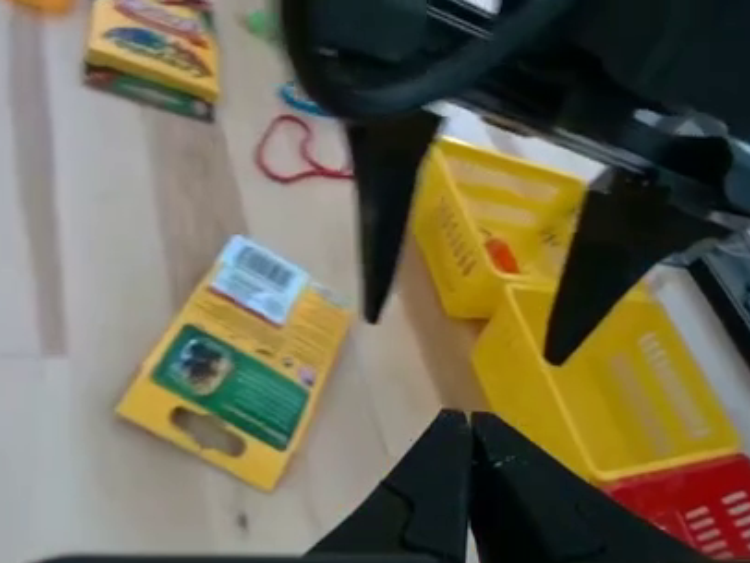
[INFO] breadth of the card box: 0.072 meters
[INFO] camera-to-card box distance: 0.259 meters
